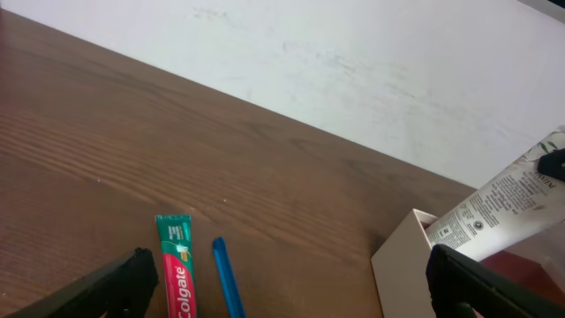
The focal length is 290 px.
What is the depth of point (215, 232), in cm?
30.8
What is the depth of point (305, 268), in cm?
31.4
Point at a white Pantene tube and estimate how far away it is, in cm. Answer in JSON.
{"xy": [515, 207], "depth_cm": 24.0}
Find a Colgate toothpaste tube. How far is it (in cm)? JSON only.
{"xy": [173, 224], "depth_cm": 28.3}
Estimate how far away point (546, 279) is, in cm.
32.8
